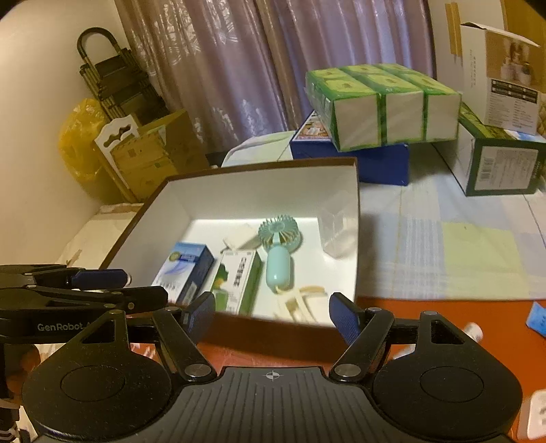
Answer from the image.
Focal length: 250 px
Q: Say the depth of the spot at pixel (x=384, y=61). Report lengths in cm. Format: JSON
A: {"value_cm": 100.2}
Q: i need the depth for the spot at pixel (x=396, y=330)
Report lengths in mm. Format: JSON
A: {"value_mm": 80}
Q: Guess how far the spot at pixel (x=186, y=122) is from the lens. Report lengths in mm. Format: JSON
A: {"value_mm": 1133}
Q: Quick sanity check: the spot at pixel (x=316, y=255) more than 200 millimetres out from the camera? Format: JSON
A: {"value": true}
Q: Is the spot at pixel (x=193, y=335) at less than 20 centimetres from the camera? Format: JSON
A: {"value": true}
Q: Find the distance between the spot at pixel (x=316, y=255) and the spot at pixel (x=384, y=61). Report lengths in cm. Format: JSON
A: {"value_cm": 122.6}
